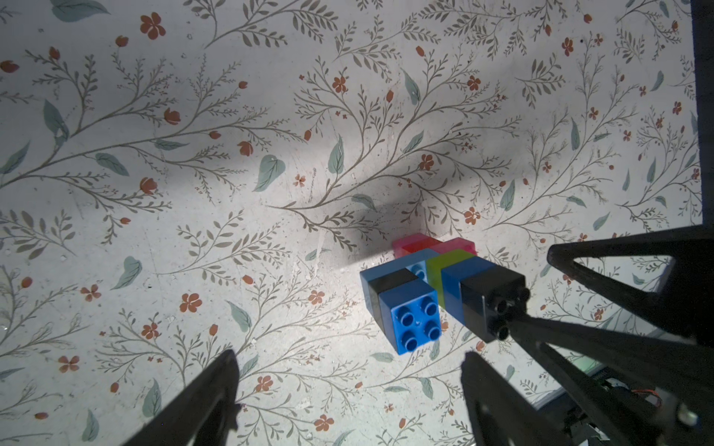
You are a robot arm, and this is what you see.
So is the lime green square brick left of the fingers, or right of them?
Answer: right
Advance the TCP 5 centimeters along its approach direction: would it remain short of the lime green square brick?
Answer: Yep
